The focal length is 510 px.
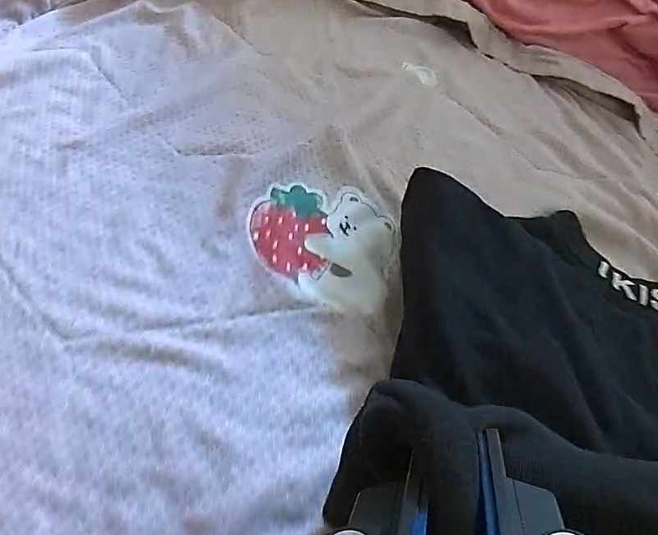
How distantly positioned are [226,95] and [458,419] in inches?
11.30

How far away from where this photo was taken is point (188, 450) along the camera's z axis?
189mm

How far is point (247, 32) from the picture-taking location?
1.231 feet

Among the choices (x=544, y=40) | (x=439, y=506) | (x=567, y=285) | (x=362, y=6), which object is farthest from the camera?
(x=544, y=40)

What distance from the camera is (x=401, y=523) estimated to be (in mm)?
81

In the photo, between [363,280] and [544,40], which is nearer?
[363,280]

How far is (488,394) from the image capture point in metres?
0.219

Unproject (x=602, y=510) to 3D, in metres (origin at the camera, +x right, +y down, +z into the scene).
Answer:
(0.075, 0.069, 0.115)

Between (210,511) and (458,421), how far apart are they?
4.62 inches

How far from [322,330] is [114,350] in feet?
0.331

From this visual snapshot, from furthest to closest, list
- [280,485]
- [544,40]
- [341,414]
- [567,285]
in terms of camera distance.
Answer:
1. [544,40]
2. [567,285]
3. [341,414]
4. [280,485]

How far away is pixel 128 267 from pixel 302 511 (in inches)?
5.49

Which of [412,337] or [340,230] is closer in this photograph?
[412,337]

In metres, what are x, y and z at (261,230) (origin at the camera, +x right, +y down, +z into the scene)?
(-0.037, -0.020, 0.274)

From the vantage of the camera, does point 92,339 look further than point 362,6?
No

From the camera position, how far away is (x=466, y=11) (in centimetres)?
47.0

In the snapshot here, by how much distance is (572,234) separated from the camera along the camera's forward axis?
33.3 cm

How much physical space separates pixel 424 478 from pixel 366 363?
0.478 ft

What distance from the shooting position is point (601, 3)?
0.492 meters

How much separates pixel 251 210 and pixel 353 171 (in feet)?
0.248

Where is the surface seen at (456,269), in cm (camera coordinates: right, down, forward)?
(6.4, 0.1, 24.9)

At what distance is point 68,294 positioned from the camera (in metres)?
0.217

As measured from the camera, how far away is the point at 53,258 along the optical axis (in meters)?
0.226
